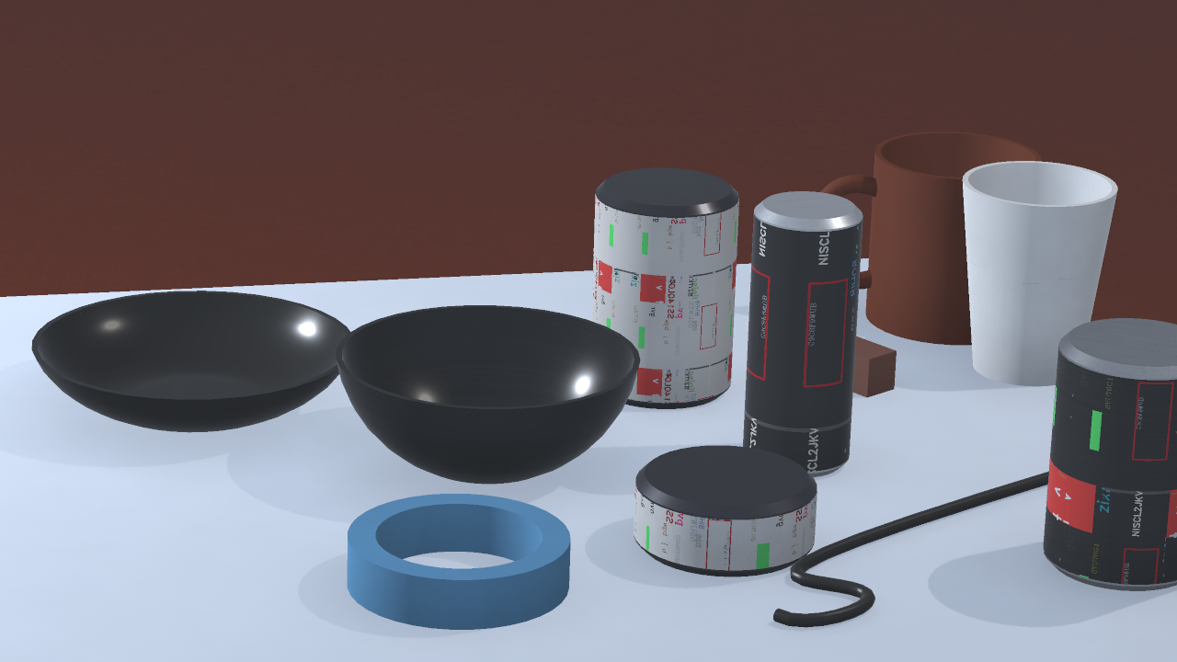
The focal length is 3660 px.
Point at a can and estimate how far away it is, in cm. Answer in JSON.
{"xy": [668, 279], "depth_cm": 185.9}
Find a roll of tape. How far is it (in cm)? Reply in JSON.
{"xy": [458, 587], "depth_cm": 161.2}
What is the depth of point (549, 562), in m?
1.633
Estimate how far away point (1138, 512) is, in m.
1.665
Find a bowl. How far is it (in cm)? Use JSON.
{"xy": [191, 358], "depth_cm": 191.7}
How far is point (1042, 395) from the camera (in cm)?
192.3
